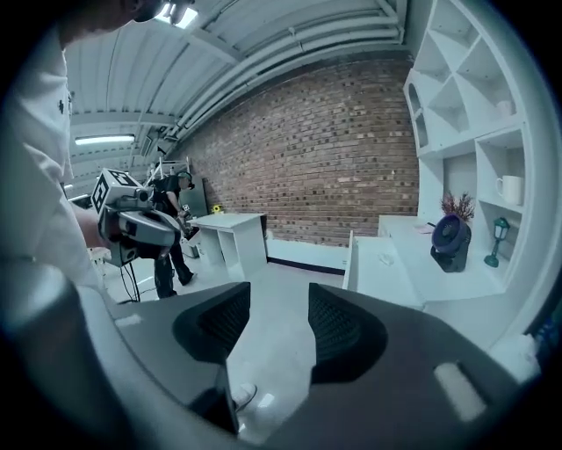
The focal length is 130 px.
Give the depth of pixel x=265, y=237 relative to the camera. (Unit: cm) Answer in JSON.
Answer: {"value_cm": 193}
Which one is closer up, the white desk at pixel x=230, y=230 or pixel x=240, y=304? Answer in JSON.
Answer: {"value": "pixel x=240, y=304"}
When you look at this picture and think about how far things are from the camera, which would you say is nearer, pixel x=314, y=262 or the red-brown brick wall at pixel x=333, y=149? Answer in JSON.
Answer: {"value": "red-brown brick wall at pixel x=333, y=149"}
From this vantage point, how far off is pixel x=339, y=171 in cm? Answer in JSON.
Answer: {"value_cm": 124}
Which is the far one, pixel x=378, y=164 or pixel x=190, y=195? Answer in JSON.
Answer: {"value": "pixel x=190, y=195"}
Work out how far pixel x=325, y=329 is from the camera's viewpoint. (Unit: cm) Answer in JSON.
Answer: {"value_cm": 7}
